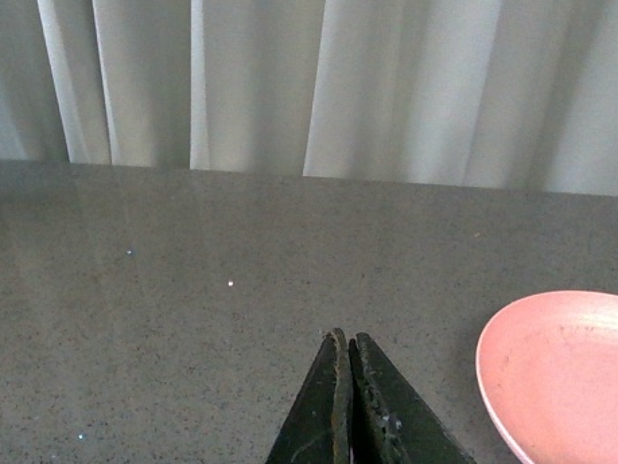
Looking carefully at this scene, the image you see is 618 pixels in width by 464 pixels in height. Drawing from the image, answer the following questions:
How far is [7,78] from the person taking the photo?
68.1 cm

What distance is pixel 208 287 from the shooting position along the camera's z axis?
513 millimetres

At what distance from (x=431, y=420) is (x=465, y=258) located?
0.51 m

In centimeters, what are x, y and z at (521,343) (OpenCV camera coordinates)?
(17.5, 9.2, 44.4)

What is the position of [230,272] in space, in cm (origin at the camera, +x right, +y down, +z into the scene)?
(-7.8, 4.0, 53.3)

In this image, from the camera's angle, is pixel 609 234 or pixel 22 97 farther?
pixel 22 97

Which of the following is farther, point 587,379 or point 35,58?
point 35,58

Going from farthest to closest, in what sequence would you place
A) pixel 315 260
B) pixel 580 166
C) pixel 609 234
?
pixel 580 166
pixel 609 234
pixel 315 260

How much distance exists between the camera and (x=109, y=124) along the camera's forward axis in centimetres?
70.1

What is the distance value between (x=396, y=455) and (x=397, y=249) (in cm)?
51.4

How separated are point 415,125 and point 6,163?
1.894 ft

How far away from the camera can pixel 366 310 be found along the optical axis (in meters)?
0.49

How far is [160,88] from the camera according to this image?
691mm

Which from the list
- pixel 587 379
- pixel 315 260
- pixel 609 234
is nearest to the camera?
pixel 587 379

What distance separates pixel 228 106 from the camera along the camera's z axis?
0.67m

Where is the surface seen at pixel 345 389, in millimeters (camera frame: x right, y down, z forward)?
(5, 24, 81)

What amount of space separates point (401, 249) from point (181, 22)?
380mm

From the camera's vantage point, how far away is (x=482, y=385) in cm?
37.5

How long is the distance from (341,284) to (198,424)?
20.0 cm

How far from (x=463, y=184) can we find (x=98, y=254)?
0.46 meters

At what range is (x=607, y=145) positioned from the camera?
667 millimetres

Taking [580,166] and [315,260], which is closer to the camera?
[315,260]

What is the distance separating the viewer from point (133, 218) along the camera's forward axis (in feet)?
2.05
